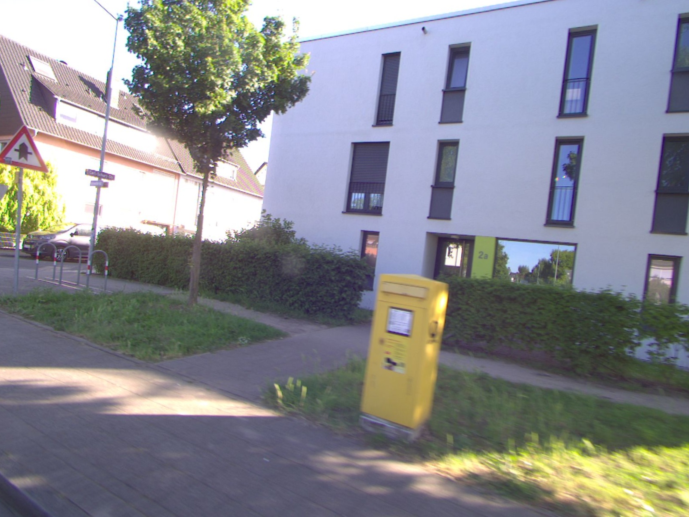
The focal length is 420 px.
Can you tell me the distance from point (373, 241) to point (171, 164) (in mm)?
25358

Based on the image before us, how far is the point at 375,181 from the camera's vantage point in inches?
559

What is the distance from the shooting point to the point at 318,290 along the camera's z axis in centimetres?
970

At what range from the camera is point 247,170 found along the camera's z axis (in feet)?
146

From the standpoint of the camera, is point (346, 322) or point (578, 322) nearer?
point (578, 322)

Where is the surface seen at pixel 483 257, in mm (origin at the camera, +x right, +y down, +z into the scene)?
(3989, -10, 12229)

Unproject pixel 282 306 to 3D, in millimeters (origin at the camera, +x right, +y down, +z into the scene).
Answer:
(-1484, 1095, 10123)

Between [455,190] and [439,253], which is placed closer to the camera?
[455,190]

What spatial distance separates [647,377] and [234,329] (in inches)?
286

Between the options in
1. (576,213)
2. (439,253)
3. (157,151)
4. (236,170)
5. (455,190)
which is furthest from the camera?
(236,170)

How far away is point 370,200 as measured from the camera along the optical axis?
47.2ft

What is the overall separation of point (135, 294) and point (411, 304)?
7.89 meters

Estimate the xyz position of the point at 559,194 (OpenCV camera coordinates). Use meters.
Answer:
(6.28, -1.80, 12.51)

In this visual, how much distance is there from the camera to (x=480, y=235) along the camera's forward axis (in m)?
12.3

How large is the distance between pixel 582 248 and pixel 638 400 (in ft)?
20.2

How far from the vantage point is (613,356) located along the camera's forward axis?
680 cm

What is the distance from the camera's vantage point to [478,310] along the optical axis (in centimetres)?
800

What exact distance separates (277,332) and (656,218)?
9.59 m

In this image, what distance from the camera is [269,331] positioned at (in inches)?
279

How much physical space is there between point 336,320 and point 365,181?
6.29m

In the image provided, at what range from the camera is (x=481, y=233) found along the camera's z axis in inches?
484

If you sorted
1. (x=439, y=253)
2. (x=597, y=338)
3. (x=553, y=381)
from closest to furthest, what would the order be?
(x=553, y=381), (x=597, y=338), (x=439, y=253)

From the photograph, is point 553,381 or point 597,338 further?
point 597,338
